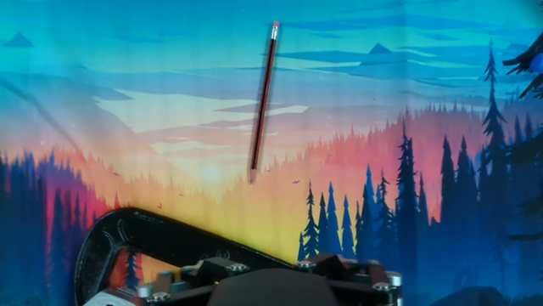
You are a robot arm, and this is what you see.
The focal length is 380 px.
need distance point (52, 79) to point (327, 132)
Use m.
0.323
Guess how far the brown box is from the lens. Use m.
No brown box in view
Locate the pencil and estimate the distance from the camera (m).
(264, 101), 0.444 m
